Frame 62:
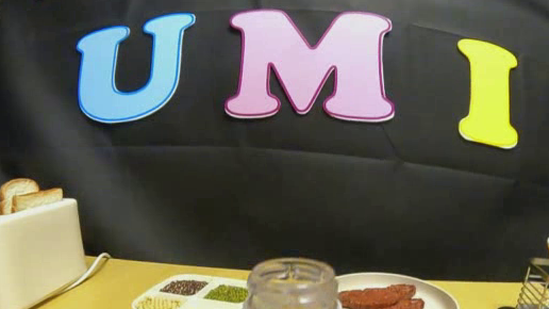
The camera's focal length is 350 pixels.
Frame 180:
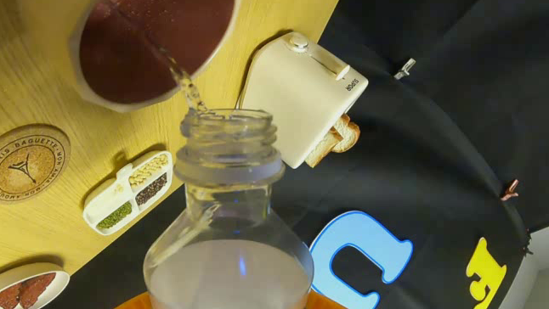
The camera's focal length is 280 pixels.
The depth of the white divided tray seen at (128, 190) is 12.8 in.
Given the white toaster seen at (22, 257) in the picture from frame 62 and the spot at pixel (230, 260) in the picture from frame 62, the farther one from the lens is the spot at pixel (230, 260) in the picture from frame 62.
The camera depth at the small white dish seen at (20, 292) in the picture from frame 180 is 8.3 in.
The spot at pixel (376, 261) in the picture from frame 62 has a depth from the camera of 26.3 in.
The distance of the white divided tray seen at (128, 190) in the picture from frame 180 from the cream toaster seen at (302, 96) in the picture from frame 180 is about 11.1 in.
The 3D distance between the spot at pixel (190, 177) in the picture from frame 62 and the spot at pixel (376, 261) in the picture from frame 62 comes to 17.4 in.
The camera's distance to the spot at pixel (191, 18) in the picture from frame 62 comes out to 30.1 in.
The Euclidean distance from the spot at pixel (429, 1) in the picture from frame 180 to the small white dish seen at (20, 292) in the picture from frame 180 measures 53.1 in.
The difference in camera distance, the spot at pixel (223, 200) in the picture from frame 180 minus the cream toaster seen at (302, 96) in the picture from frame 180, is -12.1 in.
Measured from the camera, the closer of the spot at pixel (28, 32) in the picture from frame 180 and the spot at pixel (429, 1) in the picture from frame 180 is the spot at pixel (28, 32) in the picture from frame 180.
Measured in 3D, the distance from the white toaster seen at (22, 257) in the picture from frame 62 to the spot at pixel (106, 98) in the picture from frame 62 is 19.1 in.
